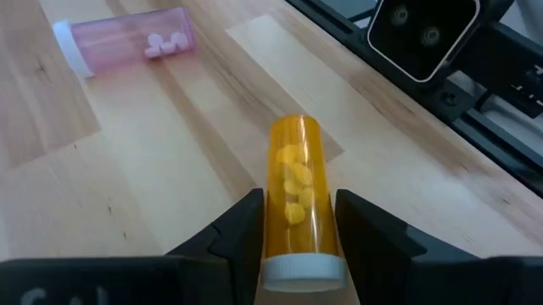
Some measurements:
Give me the depth of the spot at pixel (43,149). 122 mm.
the spot at pixel (493,240) vs the spot at pixel (168,96), which is further away The spot at pixel (168,96).
Please compute the straight-line distance between the spot at pixel (43,149) and the spot at pixel (168,96). 60 mm.
Let me know the depth of the spot at pixel (282,20). 183 mm.
